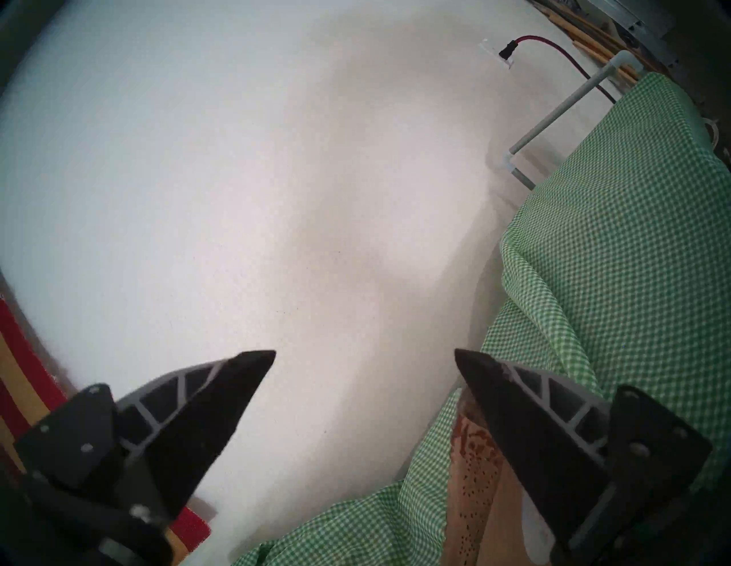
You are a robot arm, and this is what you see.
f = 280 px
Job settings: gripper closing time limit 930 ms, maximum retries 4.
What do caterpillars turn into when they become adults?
Caterpillars turn into butterflies or moths.

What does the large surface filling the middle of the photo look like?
It is a plain, whitish surface with soft shadows on it.

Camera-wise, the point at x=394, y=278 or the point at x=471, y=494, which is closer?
The point at x=471, y=494.

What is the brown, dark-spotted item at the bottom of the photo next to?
It is next to the green and white checked cloth.

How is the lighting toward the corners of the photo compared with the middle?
Darker at the corners

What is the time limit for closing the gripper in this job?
930 ms

